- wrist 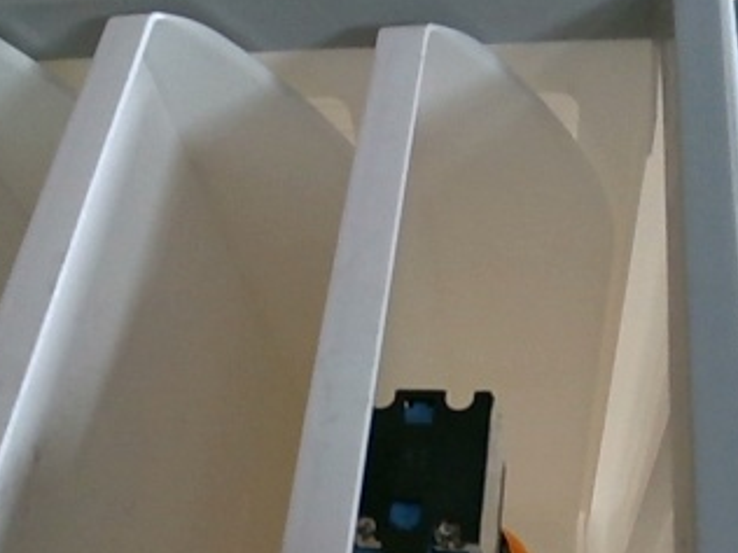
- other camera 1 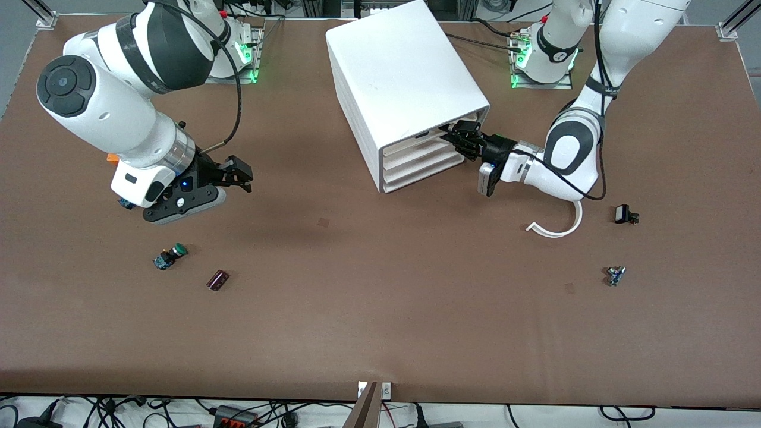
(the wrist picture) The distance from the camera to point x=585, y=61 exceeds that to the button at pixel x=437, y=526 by 6.2 cm.
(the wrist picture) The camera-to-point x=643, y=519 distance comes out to 21.2 cm.
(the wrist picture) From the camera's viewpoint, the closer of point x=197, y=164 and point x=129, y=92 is point x=129, y=92.
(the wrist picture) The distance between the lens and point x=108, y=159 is 20.1 cm.
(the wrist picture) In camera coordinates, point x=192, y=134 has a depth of 24.1 cm.
